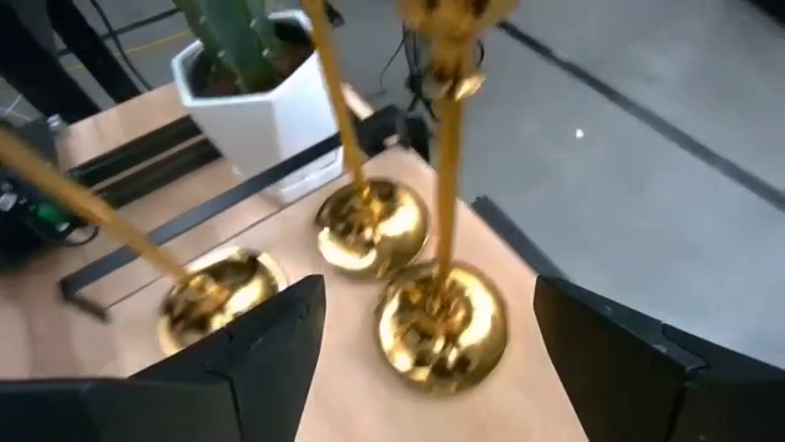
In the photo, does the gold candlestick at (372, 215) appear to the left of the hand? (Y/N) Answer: Y
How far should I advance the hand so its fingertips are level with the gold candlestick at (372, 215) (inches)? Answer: The gold candlestick at (372, 215): 4 in.
